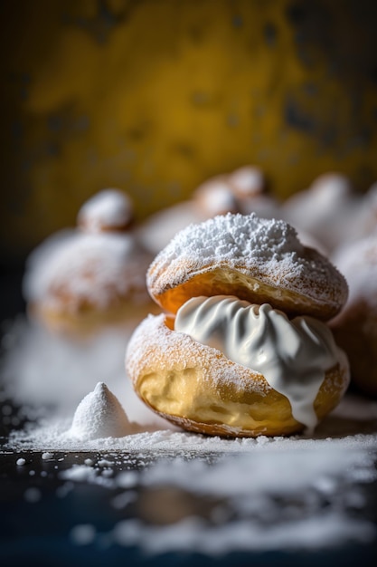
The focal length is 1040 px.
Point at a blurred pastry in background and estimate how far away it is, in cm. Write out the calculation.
Pixel: (90, 271)
Endpoints: (54, 331), (130, 202)
Size in the image = √((130 - 54)² + (331 - 202)²) = 150 px
True size ≈ 7.7 cm
Depth = focal length · true size / size in the image = 1040 · 7.7 / 150 = 53.4 cm
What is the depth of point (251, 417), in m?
0.362
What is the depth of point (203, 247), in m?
0.371
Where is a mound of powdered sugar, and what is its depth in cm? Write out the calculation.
Pixel: (99, 416)
Endpoints: (71, 425), (123, 409)
Size in the image = √((123 - 71)² + (425 - 409)²) = 54 px
True size ≈ 1.9 cm
Depth = focal length · true size / size in the image = 1040 · 1.9 / 54 = 36.6 cm
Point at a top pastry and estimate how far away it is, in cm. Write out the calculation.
Pixel: (246, 267)
Endpoints: (155, 258), (345, 282)
Size in the image = √((345 - 155)² + (282 - 258)²) = 192 px
True size ≈ 6.8 cm
Depth = focal length · true size / size in the image = 1040 · 6.8 / 192 = 36.8 cm
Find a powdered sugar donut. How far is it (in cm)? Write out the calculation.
Pixel: (240, 331)
Endpoints: (236, 435), (245, 217)
Size in the image = √((245 - 236)² + (435 - 217)²) = 218 px
True size ≈ 7.7 cm
Depth = focal length · true size / size in the image = 1040 · 7.7 / 218 = 36.7 cm
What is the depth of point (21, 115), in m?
0.678
